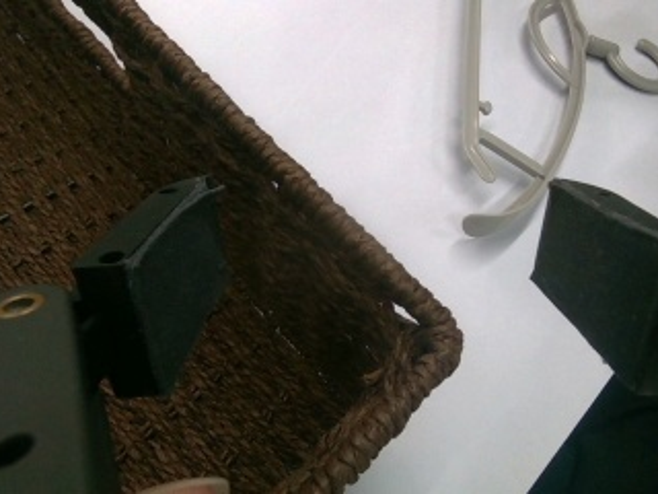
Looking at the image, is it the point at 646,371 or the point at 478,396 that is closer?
the point at 646,371

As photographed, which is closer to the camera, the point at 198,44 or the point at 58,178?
the point at 58,178

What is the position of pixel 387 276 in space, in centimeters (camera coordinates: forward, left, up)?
(10.4, -1.4, -0.7)

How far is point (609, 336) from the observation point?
8.3 cm

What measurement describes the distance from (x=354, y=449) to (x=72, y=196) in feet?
0.691

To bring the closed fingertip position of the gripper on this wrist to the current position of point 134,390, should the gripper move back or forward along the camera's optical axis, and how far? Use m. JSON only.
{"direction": "back", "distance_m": 0.025}

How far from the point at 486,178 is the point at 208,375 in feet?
0.607

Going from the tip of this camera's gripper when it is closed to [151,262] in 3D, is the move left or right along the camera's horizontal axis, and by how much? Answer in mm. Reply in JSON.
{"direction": "left", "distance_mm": 42}

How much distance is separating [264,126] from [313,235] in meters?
0.175

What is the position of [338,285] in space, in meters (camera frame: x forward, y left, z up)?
(0.125, -0.003, -0.011)

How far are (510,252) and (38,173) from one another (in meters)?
0.260

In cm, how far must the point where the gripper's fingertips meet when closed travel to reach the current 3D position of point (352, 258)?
1.0

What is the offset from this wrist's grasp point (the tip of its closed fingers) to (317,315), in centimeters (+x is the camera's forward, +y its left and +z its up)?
(4.8, 1.5, -2.8)

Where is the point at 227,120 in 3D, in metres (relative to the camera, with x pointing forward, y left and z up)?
(0.121, 0.027, 0.034)

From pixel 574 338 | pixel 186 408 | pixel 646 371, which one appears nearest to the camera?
pixel 646 371

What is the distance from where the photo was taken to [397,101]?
0.302m

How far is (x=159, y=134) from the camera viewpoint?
0.183 metres

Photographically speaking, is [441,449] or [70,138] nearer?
[441,449]

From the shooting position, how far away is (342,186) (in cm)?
26.3

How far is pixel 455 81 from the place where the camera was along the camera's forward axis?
32.0 centimetres

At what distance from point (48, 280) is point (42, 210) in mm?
39

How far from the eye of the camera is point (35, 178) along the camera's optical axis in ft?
0.776

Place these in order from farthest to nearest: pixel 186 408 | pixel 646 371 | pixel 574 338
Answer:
1. pixel 574 338
2. pixel 186 408
3. pixel 646 371

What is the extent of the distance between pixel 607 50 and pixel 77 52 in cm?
37.6

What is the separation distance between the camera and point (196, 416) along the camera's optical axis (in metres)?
0.191

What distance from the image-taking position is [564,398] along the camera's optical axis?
0.218 meters

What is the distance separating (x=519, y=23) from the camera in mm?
365
